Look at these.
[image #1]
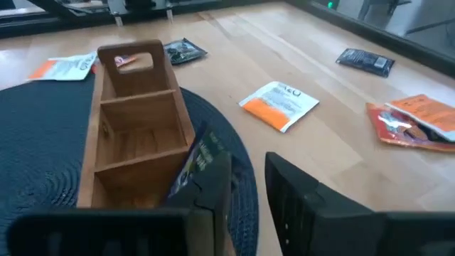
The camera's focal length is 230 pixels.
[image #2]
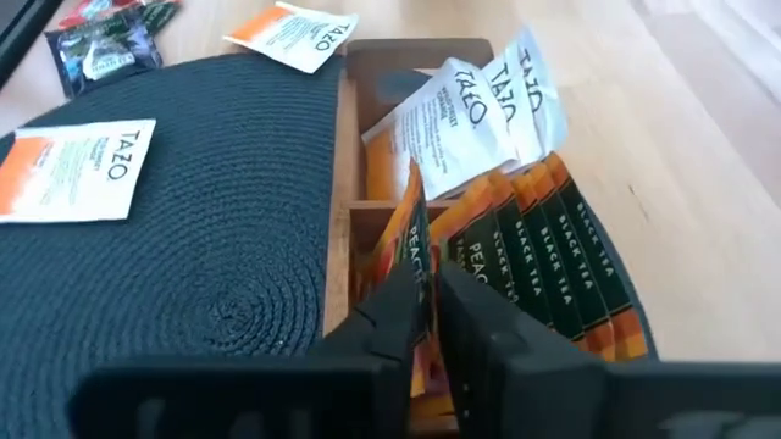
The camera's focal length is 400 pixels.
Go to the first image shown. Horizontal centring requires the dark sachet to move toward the left.
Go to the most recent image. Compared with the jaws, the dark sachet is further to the left in the image.
